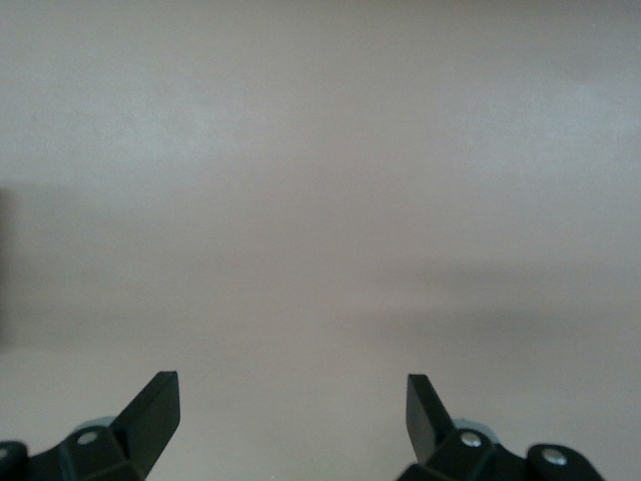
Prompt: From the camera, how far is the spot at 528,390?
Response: 0.604 m

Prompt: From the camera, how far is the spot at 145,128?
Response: 0.538 m

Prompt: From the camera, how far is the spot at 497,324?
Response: 0.587 m

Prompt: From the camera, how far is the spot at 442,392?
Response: 0.603 m

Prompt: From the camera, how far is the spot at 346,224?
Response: 0.561 m

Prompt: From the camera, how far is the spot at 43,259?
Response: 0.566 m

